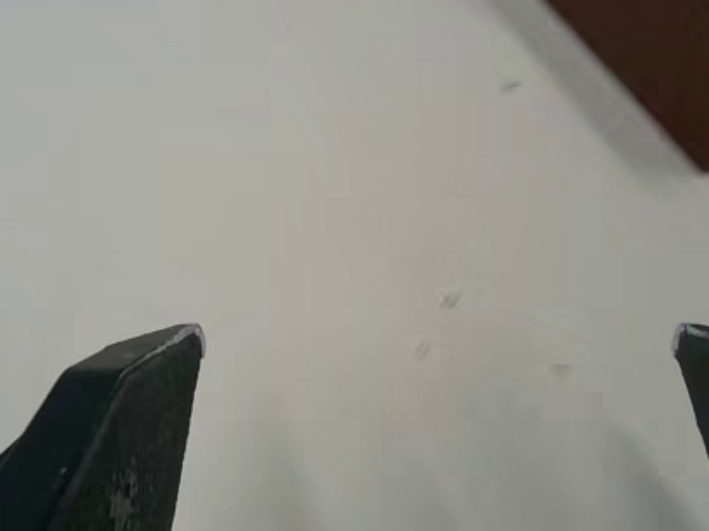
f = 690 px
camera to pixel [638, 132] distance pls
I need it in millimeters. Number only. 223
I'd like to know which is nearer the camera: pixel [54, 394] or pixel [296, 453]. pixel [54, 394]
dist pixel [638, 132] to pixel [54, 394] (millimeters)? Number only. 205
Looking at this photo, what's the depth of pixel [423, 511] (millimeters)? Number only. 145
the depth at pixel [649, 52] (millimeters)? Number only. 219
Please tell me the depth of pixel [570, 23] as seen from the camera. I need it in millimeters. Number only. 256
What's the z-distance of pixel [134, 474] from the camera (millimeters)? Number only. 75
